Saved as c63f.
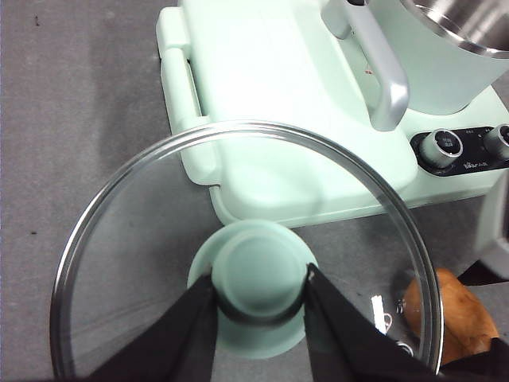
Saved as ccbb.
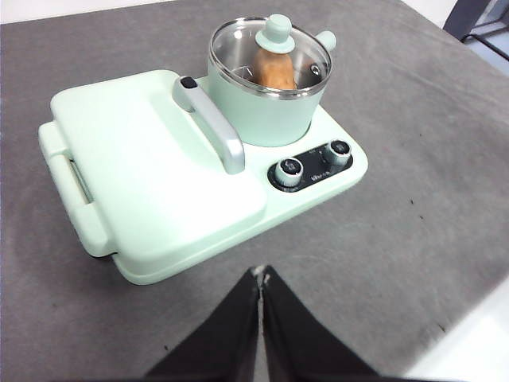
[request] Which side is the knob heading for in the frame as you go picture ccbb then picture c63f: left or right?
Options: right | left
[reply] right
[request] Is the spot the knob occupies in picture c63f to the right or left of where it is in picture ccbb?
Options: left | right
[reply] right
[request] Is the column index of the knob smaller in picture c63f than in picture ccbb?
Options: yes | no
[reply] no
